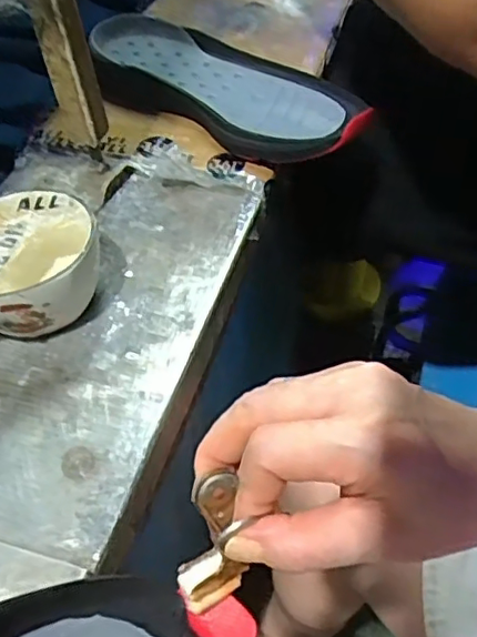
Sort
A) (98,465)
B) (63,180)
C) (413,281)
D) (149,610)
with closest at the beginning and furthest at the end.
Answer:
1. (149,610)
2. (98,465)
3. (63,180)
4. (413,281)

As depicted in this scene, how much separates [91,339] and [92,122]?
0.593 feet

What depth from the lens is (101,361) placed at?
1.440ft

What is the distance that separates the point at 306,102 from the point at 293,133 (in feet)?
0.28

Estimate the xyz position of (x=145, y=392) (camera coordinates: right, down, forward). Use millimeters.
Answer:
(-61, 48, 420)

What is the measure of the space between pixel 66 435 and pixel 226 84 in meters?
0.39

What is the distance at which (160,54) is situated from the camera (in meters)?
0.66

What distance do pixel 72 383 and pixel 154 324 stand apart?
0.07 m

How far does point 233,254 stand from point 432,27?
8.34 inches

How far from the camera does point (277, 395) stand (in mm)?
242

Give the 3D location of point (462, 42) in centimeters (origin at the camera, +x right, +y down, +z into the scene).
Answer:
(14.0, -17.3, 38.4)

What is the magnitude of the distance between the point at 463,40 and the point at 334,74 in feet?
1.05

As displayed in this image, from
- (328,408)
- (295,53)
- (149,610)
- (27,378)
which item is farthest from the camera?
(295,53)

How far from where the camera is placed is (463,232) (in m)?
0.61

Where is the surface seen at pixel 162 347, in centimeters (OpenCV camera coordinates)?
(-5.2, 2.0, 44.0)

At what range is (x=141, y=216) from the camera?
1.761 feet

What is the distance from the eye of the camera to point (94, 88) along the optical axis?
485mm

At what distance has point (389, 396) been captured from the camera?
225 millimetres

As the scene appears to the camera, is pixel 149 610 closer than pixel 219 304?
Yes

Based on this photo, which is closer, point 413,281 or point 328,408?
point 328,408

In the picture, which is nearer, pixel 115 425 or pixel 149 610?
pixel 149 610

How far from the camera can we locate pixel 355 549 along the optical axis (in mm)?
233

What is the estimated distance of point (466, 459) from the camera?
0.23 metres
